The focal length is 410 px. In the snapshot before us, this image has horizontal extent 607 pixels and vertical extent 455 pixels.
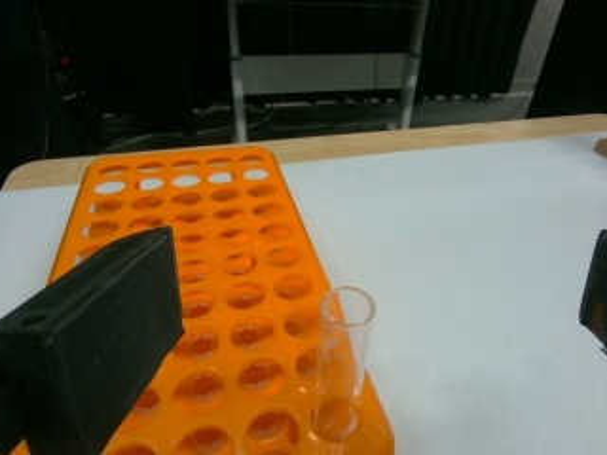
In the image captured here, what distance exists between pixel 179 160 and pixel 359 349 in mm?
222

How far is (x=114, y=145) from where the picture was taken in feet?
5.97

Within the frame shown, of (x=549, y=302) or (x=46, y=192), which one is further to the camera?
(x=46, y=192)

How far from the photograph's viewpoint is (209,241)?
22.3 cm

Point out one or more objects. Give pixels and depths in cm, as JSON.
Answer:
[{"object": "orange rack", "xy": [224, 285], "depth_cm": 19.6}]

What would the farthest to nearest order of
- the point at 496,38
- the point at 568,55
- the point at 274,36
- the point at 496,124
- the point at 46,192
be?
the point at 496,38
the point at 274,36
the point at 568,55
the point at 496,124
the point at 46,192

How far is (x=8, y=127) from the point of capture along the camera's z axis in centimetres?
120.2

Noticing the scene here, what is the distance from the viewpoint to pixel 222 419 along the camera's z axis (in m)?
0.14

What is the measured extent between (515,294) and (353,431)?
17.2 cm

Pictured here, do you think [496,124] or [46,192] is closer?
[46,192]

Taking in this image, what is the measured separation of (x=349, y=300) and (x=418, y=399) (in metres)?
0.11

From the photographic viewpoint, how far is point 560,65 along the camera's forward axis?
1.29 meters

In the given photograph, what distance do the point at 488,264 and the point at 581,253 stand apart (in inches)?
3.20

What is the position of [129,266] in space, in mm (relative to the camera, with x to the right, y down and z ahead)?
(-30, 7, 75)

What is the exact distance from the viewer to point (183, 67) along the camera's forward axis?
1.49 metres

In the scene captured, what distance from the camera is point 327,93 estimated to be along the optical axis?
221.6 cm

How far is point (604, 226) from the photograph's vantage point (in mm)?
323

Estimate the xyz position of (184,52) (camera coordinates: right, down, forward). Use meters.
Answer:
(-0.407, -0.610, 1.466)
